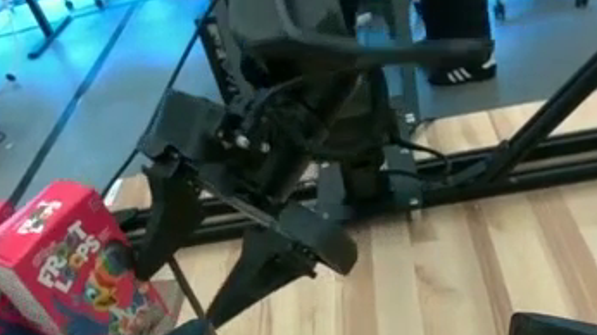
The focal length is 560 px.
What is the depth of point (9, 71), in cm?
398.0
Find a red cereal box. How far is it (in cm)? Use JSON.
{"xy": [50, 254], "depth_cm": 33.5}
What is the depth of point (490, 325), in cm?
54.0
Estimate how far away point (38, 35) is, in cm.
440.9
